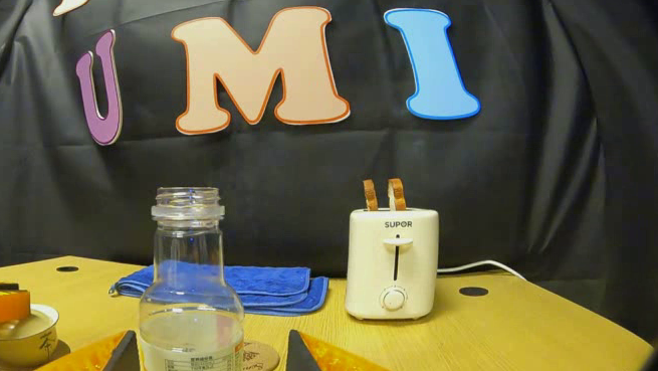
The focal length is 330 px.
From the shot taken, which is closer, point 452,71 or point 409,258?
point 409,258

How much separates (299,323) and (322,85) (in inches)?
19.04

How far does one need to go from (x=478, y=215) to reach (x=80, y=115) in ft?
3.332

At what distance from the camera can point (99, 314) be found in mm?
327

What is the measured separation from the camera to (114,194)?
652 mm

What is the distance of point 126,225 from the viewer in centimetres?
65.3

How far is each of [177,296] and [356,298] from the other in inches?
12.46

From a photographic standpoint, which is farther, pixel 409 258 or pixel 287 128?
pixel 287 128

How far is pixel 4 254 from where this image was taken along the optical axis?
26.21 inches

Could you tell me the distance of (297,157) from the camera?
2.055 feet

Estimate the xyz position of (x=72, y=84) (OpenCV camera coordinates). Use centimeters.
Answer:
(-70.4, -35.5, 66.6)

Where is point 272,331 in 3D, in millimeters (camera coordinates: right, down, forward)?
(-59, 207, 363)

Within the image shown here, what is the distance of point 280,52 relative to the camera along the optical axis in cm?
61.6

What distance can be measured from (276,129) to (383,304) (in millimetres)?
420

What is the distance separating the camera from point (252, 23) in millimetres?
623

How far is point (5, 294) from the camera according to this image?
0.509 ft

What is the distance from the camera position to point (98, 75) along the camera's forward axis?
66.1cm

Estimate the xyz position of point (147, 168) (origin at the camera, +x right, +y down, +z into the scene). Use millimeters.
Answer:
(-409, -48, 645)

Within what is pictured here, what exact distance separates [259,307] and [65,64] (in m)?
0.960

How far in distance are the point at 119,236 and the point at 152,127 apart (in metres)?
0.325

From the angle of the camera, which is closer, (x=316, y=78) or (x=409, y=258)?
(x=409, y=258)
